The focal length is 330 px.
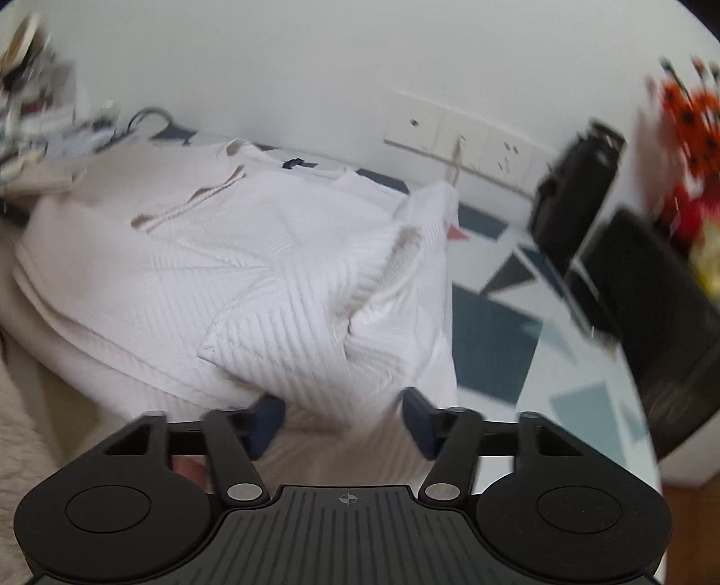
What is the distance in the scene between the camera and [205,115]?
58.8 cm

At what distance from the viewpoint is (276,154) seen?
0.559 m

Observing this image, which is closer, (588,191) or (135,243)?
(135,243)

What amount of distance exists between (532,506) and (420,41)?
0.614 metres

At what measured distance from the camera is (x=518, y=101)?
0.427 metres

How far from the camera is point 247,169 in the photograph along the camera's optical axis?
44.3cm

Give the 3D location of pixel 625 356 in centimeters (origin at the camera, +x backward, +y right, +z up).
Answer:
(-34.6, 38.4, -5.9)

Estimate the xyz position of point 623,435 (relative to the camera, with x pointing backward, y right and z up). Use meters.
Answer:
(-0.245, 0.287, -0.126)

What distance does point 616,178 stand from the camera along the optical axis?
0.404 m

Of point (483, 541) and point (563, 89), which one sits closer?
point (483, 541)

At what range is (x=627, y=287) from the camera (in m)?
0.385

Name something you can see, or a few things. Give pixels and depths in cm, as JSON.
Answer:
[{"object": "black bottle", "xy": [575, 189], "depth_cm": 41.7}, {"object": "table", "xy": [495, 343], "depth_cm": 30.7}]

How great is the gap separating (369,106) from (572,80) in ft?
1.189

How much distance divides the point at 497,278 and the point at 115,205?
476mm

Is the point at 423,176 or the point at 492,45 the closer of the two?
the point at 492,45

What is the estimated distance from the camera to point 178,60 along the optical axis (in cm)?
51.5

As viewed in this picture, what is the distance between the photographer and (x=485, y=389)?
10.32 inches

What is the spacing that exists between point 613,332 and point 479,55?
470 millimetres
